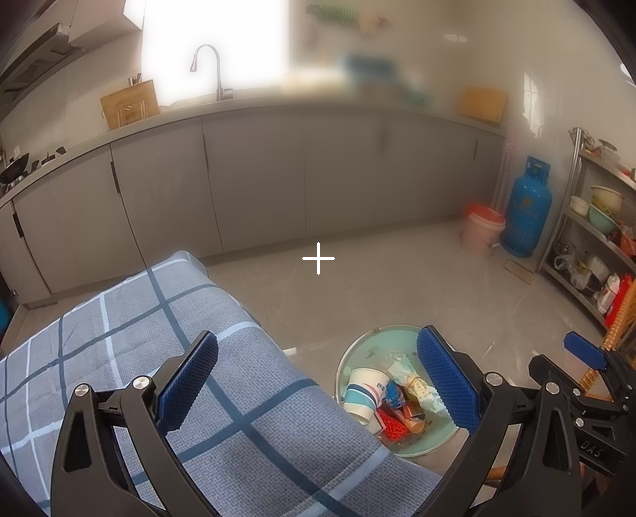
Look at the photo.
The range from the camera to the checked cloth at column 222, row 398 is 204 millimeters.
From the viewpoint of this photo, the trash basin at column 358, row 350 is 373 millimeters away.
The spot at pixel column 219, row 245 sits 1131 millimeters from the camera.
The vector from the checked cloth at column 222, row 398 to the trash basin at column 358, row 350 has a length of 233 millimeters.
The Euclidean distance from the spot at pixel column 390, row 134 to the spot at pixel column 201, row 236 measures 1058 millimeters.
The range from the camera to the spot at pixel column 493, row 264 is 1214 millimeters.
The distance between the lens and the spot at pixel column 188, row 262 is 408 millimeters.
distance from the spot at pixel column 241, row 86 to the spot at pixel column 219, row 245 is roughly 992 millimeters
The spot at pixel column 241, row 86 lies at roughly 1173 millimeters from the camera.
